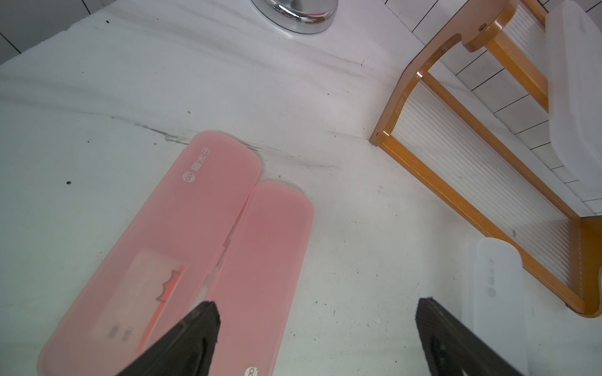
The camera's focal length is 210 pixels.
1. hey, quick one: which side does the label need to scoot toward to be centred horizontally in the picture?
Right
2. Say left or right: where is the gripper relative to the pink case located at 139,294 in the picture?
Right
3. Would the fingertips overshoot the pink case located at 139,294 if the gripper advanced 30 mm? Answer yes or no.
No
